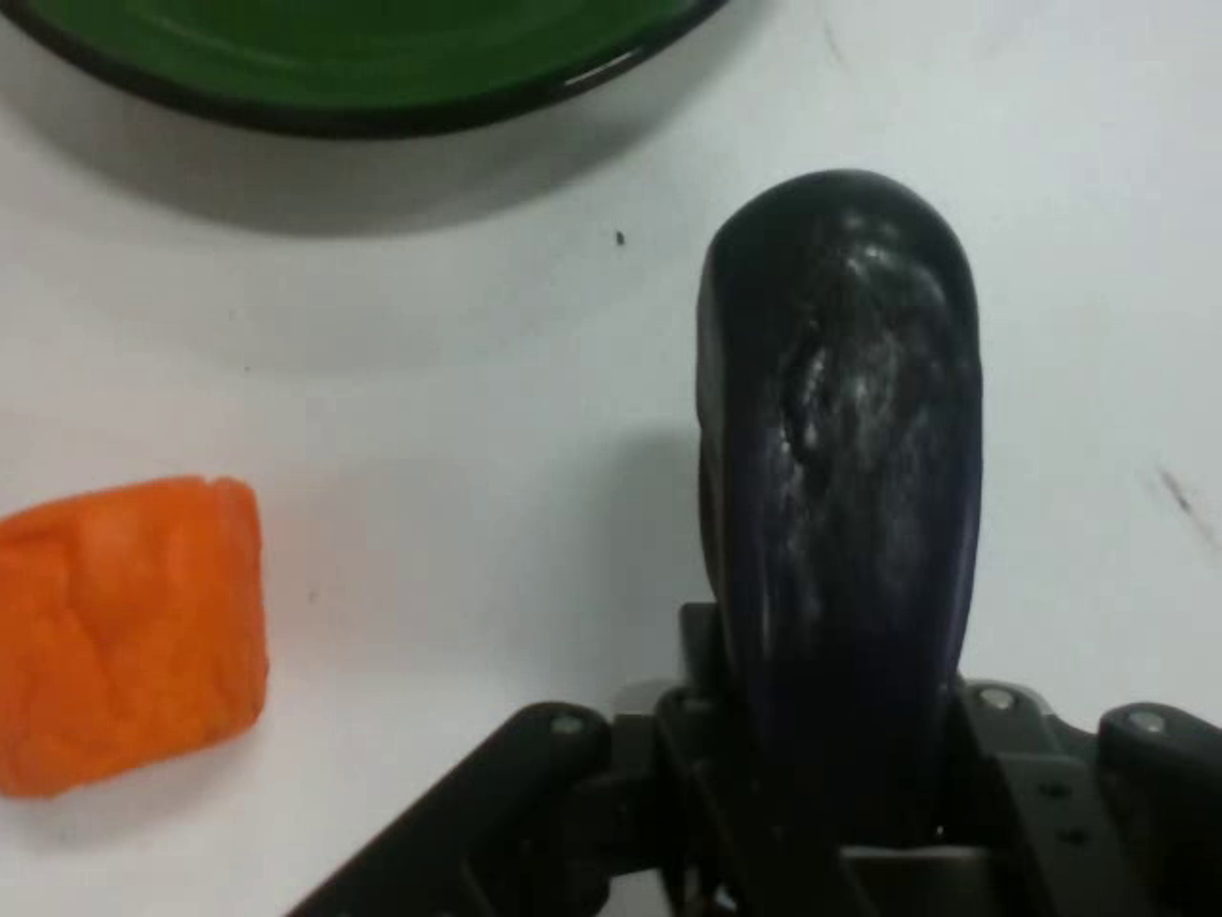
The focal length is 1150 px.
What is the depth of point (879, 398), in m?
0.13
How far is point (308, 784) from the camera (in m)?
0.23
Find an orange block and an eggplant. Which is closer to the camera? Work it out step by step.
Orange block: pixel (125, 633), depth ≈ 19.7 cm
Eggplant: pixel (841, 497), depth ≈ 13.1 cm
Depths: 13.1 < 19.7
Answer: eggplant
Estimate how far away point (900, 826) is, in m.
0.14
